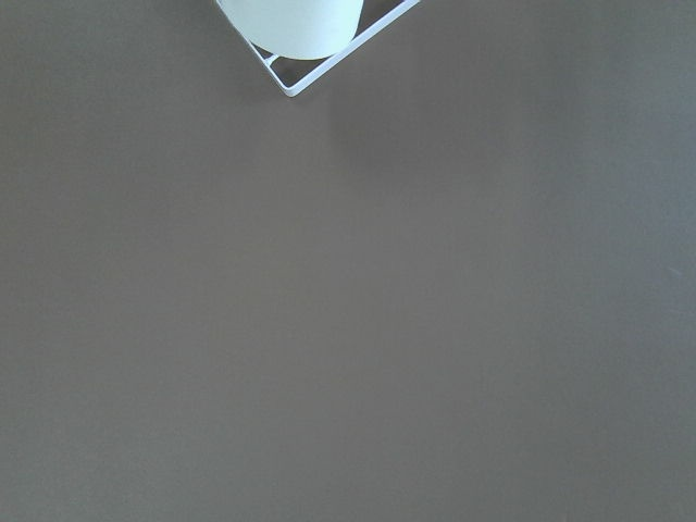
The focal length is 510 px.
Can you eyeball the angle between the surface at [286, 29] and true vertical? ~16 deg
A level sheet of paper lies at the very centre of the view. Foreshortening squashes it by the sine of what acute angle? ~89 deg
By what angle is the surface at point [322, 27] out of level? ~76 deg
